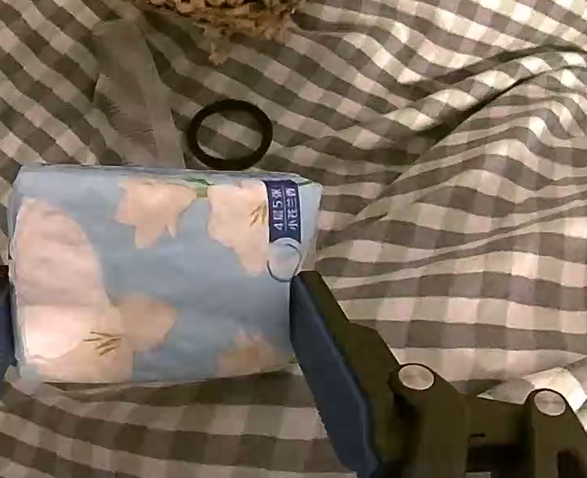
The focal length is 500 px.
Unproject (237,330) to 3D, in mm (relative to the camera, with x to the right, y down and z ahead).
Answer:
(-12, 22, 116)

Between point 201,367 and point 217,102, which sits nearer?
point 201,367

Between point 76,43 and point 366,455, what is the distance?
22.5 cm

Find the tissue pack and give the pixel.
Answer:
(158,274)

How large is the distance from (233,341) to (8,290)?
53 millimetres

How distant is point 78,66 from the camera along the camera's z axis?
0.217 metres

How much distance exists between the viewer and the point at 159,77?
0.738 feet

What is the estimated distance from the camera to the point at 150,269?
0.349 feet

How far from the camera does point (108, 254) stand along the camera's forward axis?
4.04 inches

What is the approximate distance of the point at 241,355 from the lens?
0.386 feet

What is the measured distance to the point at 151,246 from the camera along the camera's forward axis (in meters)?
0.106

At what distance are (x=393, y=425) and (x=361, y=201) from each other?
0.141 m

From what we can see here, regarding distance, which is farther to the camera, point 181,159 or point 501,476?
point 181,159

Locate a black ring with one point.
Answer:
(229, 131)

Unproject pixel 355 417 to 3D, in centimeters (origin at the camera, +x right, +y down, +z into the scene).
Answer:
(1.2, 3.2, 8.5)

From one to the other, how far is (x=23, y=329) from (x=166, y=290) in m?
0.033

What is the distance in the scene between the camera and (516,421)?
0.085 meters

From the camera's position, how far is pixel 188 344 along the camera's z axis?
0.112 meters

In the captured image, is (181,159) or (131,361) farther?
(181,159)
